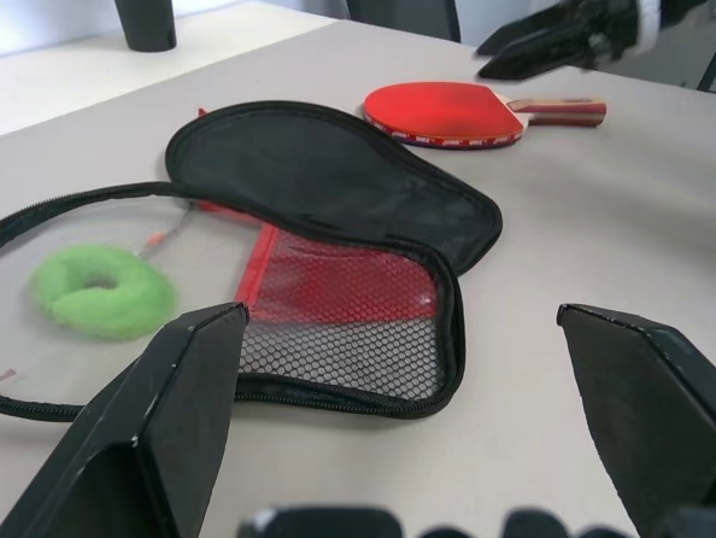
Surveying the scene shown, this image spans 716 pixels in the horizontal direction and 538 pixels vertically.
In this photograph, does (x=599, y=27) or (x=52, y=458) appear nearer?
(x=52, y=458)

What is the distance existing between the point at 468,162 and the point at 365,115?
0.387 feet

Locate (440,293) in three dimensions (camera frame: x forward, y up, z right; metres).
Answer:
(0.255, -0.014, 0.045)

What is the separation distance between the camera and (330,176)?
1.190ft

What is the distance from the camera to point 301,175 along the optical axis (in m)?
0.360

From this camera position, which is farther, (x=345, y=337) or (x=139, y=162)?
(x=139, y=162)

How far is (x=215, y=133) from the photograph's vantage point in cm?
39.6

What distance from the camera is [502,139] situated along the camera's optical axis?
17.17 inches

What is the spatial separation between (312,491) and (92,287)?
15.4 centimetres

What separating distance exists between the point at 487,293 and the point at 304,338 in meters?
0.118

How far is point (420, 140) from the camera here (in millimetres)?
428

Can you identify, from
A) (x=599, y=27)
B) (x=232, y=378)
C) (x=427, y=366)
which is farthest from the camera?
(x=599, y=27)

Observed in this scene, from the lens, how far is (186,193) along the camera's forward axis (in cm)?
32.1

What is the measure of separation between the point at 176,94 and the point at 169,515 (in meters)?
0.493

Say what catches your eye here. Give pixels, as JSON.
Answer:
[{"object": "table tennis paddle", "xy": [445, 112]}]

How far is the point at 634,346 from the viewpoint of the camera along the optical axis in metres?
0.075

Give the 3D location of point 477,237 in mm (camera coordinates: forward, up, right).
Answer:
(313, 21, 80)

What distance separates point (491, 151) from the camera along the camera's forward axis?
435 millimetres
